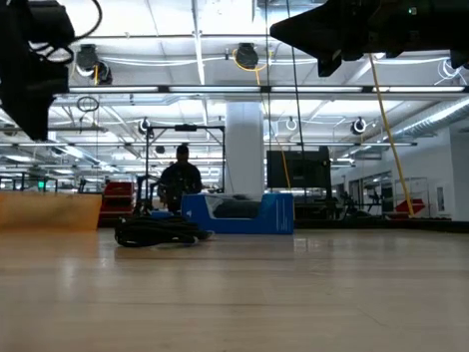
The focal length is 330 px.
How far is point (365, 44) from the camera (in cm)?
34.0
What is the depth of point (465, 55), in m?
0.343
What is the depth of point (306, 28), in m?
0.346
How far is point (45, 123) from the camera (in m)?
0.558
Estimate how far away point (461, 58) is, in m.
0.348
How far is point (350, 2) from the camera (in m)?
0.324
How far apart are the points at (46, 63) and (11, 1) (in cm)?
9.9
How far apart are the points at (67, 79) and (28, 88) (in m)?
0.118
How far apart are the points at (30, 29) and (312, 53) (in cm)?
45.2
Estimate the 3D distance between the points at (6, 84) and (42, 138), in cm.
9.8
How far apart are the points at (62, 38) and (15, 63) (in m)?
0.098
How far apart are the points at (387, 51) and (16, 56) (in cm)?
52.5
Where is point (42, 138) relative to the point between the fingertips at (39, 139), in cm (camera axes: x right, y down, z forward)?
1.3, 0.0, -1.5
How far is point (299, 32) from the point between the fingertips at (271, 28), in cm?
3.2
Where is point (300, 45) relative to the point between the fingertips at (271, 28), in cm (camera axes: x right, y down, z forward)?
3.3, 1.7, 0.4
